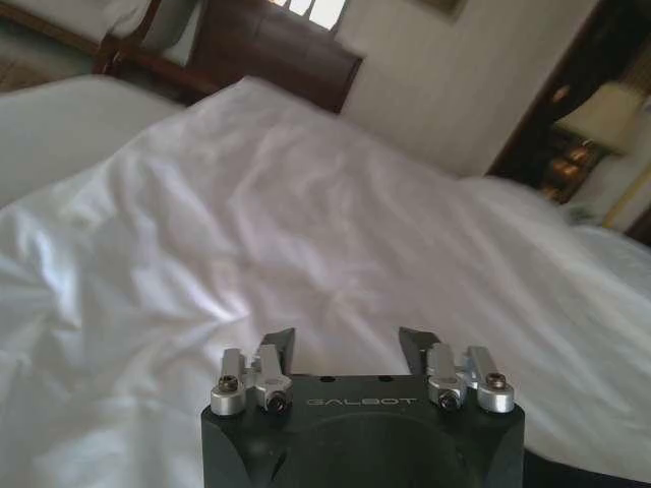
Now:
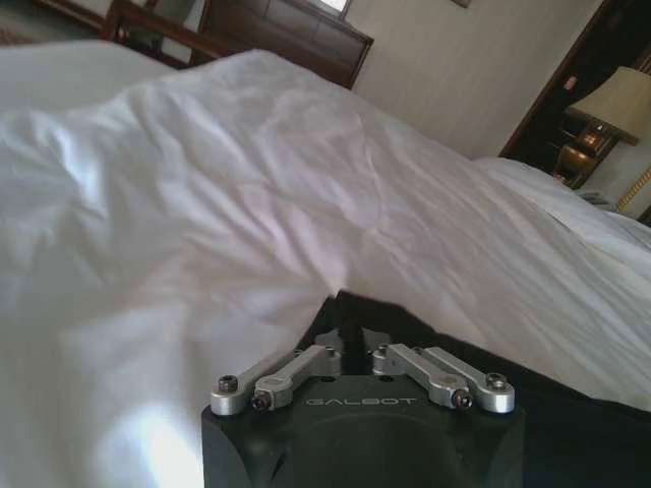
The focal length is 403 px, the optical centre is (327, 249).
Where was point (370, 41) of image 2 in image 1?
[361, 58]
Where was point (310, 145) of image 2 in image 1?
[286, 201]
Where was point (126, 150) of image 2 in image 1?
[102, 245]
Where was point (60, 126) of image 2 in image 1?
[41, 228]
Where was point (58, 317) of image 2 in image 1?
[29, 447]
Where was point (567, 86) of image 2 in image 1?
[554, 99]
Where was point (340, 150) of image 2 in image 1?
[316, 201]
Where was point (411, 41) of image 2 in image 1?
[401, 56]
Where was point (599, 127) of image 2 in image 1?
[586, 142]
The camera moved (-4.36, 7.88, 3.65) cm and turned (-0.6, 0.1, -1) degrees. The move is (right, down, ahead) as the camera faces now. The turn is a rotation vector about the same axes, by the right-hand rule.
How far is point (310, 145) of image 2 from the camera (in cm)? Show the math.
In image 1: (286, 201)
Lens distortion: small
Corrected for the turn = (286, 201) rotated by (0.6, -0.1, 1) degrees = (286, 196)
Shift in y = 196 − 145 = 51 px
Pixels from centre = 196 − 249 = -53 px
Depth = (focal length × move down − pixels from centre × move ahead) / shift = (403 × 7.88 − (-53) × 3.65) / 51 = (3175.64 − (-193.45)) / 51 = 3369.09 / 51 = 66.1 cm
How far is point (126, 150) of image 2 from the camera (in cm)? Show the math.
In image 1: (102, 245)
Lens distortion: small
Corrected for the turn = (102, 245) rotated by (0.6, -0.1, 1) degrees = (101, 237)
Shift in y = 237 − 150 = 87 px
Pixels from centre = 237 − 249 = -12 px
Depth = (focal length × move down − pixels from centre × move ahead) / shift = (403 × 7.88 − (-12) × 3.65) / 87 = (3175.64 − (-43.8)) / 87 = 3219.44 / 87 = 37.0 cm
